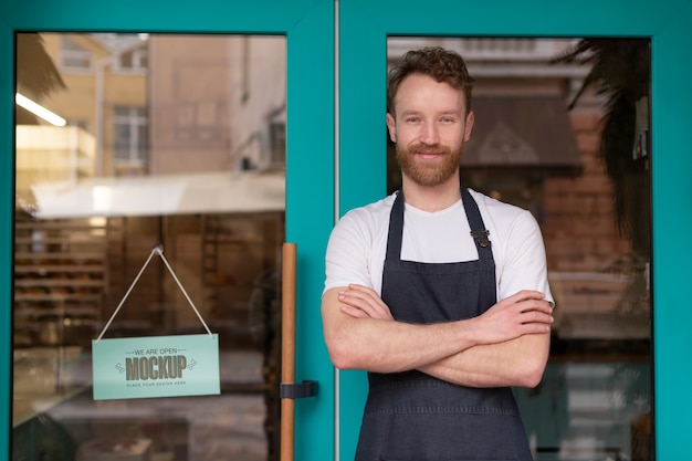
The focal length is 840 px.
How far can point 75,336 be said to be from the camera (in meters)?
4.87

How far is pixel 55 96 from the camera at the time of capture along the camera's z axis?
8.68 feet

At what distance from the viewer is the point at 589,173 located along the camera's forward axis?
7434 millimetres

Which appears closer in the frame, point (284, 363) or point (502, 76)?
point (284, 363)

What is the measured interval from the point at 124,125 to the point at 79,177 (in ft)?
2.58

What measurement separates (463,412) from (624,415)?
198 cm

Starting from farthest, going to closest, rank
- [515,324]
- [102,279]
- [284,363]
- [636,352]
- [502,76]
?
[502,76] → [102,279] → [636,352] → [284,363] → [515,324]

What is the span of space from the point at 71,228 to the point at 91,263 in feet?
1.74

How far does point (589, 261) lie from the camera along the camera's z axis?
287 inches

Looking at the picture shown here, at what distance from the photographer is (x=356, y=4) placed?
2225 millimetres

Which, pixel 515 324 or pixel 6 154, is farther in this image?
pixel 6 154

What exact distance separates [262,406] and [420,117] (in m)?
4.42

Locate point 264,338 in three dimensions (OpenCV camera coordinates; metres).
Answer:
(-0.65, 0.86, 6.71)

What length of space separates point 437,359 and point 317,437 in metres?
0.67

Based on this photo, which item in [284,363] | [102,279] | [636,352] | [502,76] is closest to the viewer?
[284,363]

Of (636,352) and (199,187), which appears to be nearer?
(636,352)

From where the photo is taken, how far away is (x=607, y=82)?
278 cm

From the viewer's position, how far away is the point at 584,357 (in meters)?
5.94

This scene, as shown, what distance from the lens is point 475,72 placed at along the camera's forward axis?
20.8ft

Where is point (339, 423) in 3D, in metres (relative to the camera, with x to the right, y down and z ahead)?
(-0.02, 0.50, 2.18)

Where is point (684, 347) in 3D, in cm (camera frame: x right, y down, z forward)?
(89, 31, 222)

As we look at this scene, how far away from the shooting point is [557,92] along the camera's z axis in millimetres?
7043

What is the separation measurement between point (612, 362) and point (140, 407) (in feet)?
8.06
